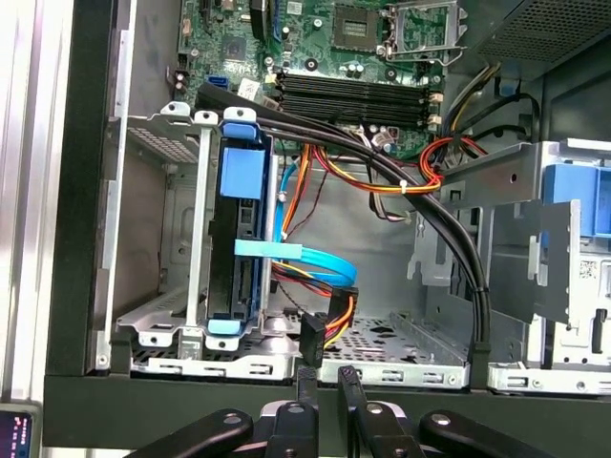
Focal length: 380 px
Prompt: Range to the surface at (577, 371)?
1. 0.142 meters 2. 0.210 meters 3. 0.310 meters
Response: 2

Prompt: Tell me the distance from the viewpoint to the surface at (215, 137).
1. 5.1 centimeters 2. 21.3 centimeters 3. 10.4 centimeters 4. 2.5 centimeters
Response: 2

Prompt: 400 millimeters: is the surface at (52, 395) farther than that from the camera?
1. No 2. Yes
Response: 1

